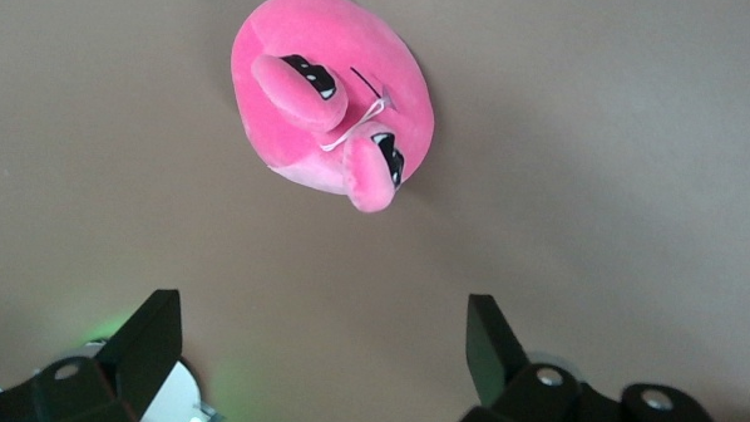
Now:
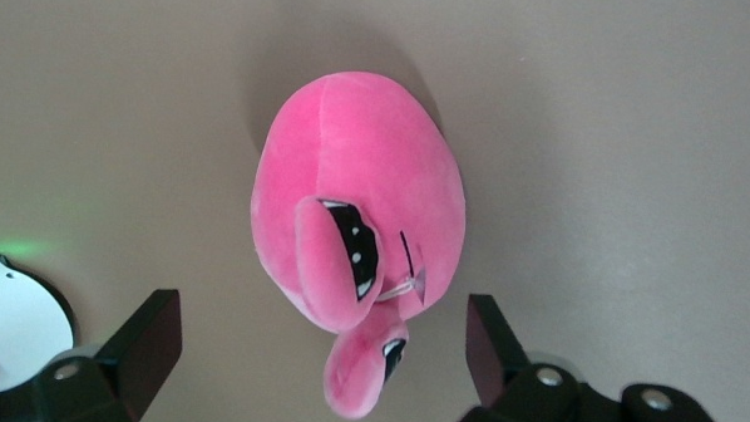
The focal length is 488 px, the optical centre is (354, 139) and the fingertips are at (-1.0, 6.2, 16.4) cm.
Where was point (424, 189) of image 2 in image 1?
[355, 33]
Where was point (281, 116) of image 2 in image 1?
[233, 55]
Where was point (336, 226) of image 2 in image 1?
[285, 63]
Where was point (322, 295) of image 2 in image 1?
[289, 96]
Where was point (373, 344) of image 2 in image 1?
[362, 137]
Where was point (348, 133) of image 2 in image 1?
[277, 26]
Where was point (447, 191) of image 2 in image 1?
[378, 33]
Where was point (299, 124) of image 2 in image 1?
[245, 47]
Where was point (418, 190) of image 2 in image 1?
[349, 35]
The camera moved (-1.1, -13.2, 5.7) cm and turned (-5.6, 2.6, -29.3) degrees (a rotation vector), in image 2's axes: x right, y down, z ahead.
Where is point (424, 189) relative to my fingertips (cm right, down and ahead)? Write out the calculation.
In image 1: (355, 33)
Lens distortion: small
With the camera's turn undone = (355, 33) rotated by (5.6, -2.6, 29.3) degrees = (399, -7)
Parallax in y = -7 - 189 = -196 px
Pixels from centre = -7 - 139 = -146 px
Depth = (focal length × move down - pixels from centre × move ahead) / parallax = (488 × (-13.2) - (-146) × 5.7) / (-196) = (-6441.6 - (-832.2)) / (-196) = -5609.4 / (-196) = 28.6 cm
Right of the camera = (x - centre x) × depth / focal length = (424 - 354) × 28.6 / 488 = 4.1 cm
Down from the camera = (y - centre y) × depth / focal length = (189 - 139) × 28.6 / 488 = 2.9 cm
Offset = (right, down, depth) - fingertips = (4.1, 2.9, 28.6) - (-1.0, 6.2, 16.4) = (5.1, -3.3, 12.2) cm
Would closing now pinch that exact spot? no
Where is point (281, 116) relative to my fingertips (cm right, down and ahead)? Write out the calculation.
In image 1: (233, 55)
Lens distortion: small
With the camera's turn undone = (233, 55) rotated by (5.6, -2.6, 29.3) degrees = (278, -51)
Parallax in y = -51 - 116 = -167 px
Pixels from centre = -51 - 139 = -190 px
Depth = (focal length × move down - pixels from centre × move ahead) / parallax = (488 × (-13.2) - (-190) × 5.7) / (-167) = (-6441.6 - (-1083)) / (-167) = -5358.6 / (-167) = 32.1 cm
Right of the camera = (x - centre x) × depth / focal length = (281 - 354) × 32.1 / 488 = -4.8 cm
Down from the camera = (y - centre y) × depth / focal length = (116 - 139) × 32.1 / 488 = -1.5 cm
Offset = (right, down, depth) - fingertips = (-4.8, -1.5, 32.1) - (-1.0, 6.2, 16.4) = (-3.8, -7.7, 15.7) cm
Would closing now pinch that exact spot? no
